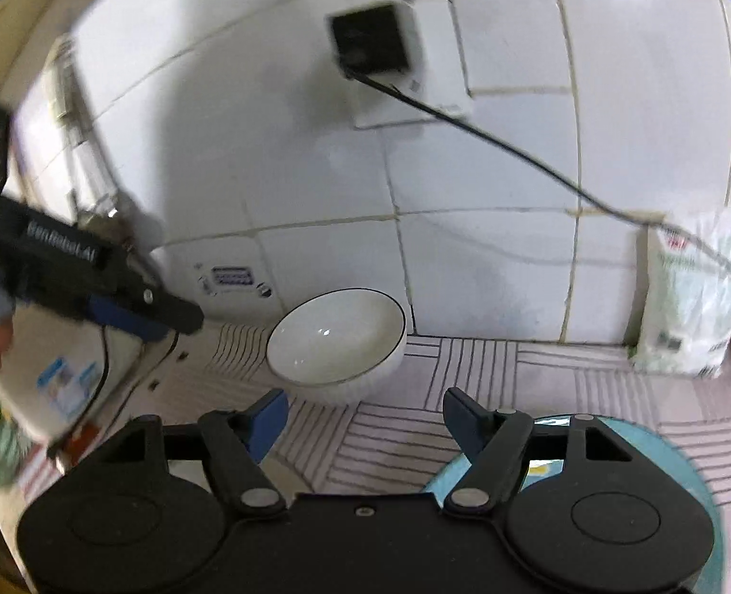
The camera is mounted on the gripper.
From where the picture was taken, point column 143, row 106 is about 29.3 cm away.
Point column 645, row 359 has a depth from the camera of 23.6 cm.
Point column 295, row 319 appears at a camera distance of 33.0 cm.
The distance from the camera to point column 654, row 214 is 20.8 cm.
